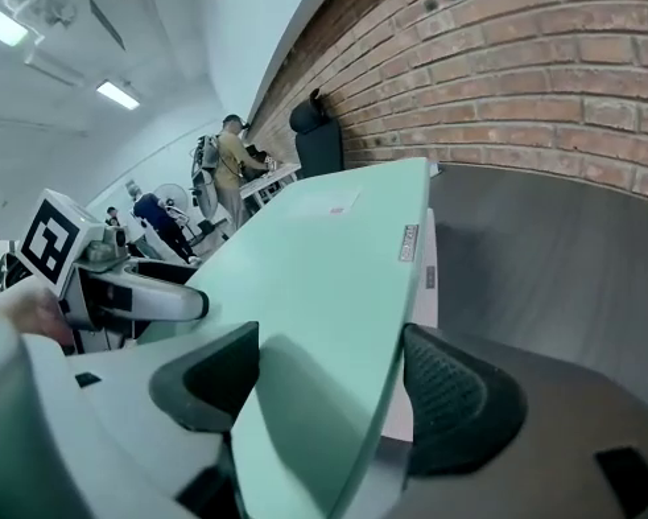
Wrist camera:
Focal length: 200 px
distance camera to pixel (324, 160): 90.3 centimeters.
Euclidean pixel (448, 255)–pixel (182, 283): 37.7 centimeters.
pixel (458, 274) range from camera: 24.8 centimeters.
